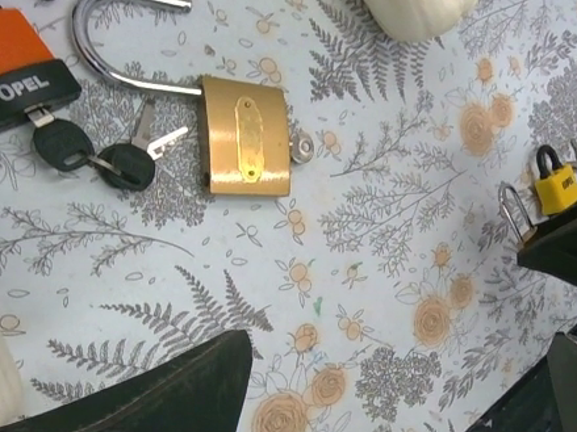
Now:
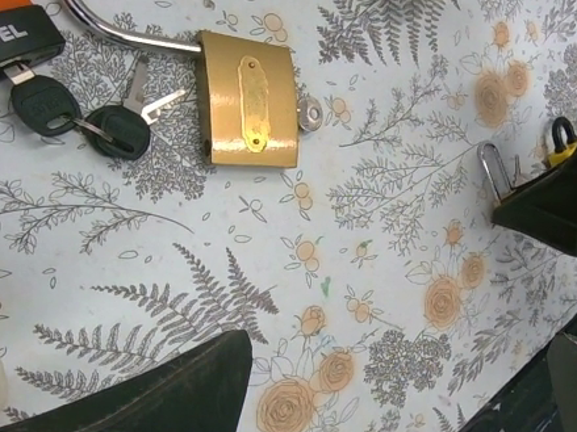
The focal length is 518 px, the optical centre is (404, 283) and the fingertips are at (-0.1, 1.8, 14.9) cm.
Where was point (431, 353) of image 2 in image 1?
[421, 370]
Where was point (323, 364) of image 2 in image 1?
[316, 379]
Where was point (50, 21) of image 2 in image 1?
[69, 72]
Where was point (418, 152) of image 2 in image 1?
[406, 180]
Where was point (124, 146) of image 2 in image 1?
[131, 179]
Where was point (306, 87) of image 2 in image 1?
[299, 123]
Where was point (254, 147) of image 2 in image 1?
[249, 178]
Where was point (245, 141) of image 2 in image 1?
[241, 173]
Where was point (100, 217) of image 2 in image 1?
[109, 242]
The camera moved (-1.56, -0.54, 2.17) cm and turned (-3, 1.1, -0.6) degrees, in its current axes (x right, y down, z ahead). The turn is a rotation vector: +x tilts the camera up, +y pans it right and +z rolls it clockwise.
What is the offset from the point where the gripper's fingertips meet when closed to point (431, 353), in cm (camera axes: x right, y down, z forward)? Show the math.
Match in image 1: (421, 370)
Lens distortion: small
With the camera's turn undone = (421, 370) rotated by (3, -1.1, 0.6) degrees = (410, 342)
Shift in x = 410 − 431 = -21 px
Pixels from centre = 410 − 404 = 6 px
Depth = (focal length × move right − pixels from centre × move ahead) / shift = (518 × (-1.56) − 6 × 2.17) / (-21) = (-808.08 − 13.02) / (-21) = -821.1 / (-21) = 39.1 cm
Right of the camera = (x − centre x) × depth / focal length = (431 − 404) × 39.1 / 518 = 2.0 cm
Down from the camera = (y − centre y) × depth / focal length = (353 − 283) × 39.1 / 518 = 5.3 cm
From the fingertips = (right, down, depth) − fingertips = (2.0, 5.3, 39.1) − (-0.1, 1.8, 14.9) = (2.1, 3.5, 24.2) cm
Would the fingertips close on that exact spot? no
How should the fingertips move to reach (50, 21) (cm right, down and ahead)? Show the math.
Match in image 1: (69, 72)
Lens distortion: small
With the camera's turn undone = (69, 72) rotated by (3, -1.1, 0.6) degrees = (49, 33)
Shift in y = 33 − 21 = 12 px
Pixels from centre = 33 − 283 = -250 px
Depth = (focal length × move down − pixels from centre × move ahead) / shift = (518 × (-0.54) − (-250) × 2.17) / 12 = (-279.72 − (-542.5)) / 12 = 262.78 / 12 = 21.9 cm
Right of the camera ≈ -15.3 cm
Down from the camera ≈ -11.3 cm
From the fingertips = (right, down, depth) − fingertips = (-15.3, -11.3, 21.9) − (-0.1, 1.8, 14.9) = (-15.2, -13.1, 7.0) cm
Would the fingertips close on that exact spot? no
